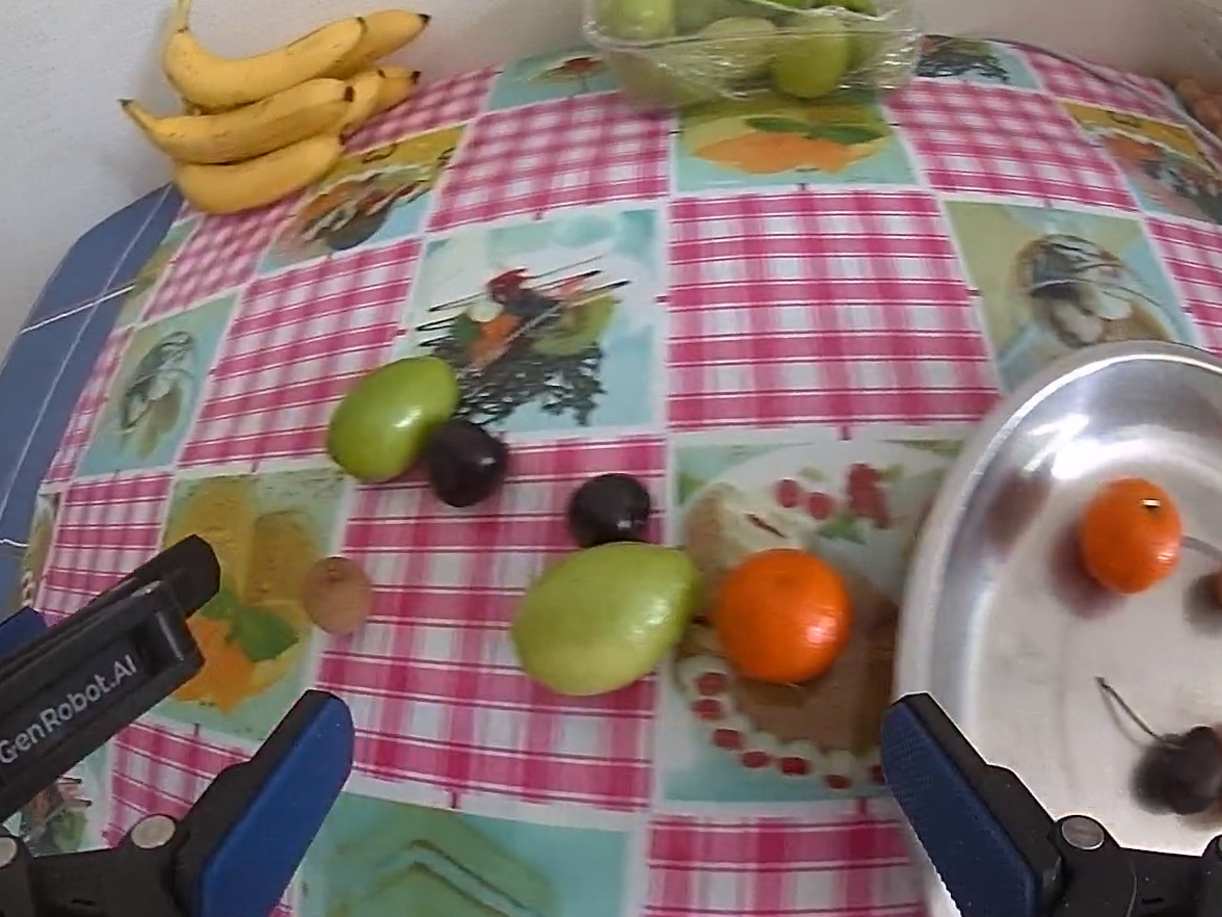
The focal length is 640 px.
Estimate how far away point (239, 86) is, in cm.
30.6
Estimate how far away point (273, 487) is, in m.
0.25
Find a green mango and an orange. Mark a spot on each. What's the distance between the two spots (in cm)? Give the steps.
Green mango: pixel (613, 608), depth ≈ 16.6 cm
Orange: pixel (781, 612), depth ≈ 15.8 cm
Difference in the image plane ≈ 4.3 cm
Depth difference = 16.6 - 15.8 = 0.8 cm
Distance = √(difference in the image plane² + depth difference²) = √(4.3² + 0.8²) = 4.4 cm
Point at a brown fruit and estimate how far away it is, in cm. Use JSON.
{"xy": [337, 599], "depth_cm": 19.9}
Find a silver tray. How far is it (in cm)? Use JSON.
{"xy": [1006, 631], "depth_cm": 16.6}
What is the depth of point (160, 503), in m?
0.27
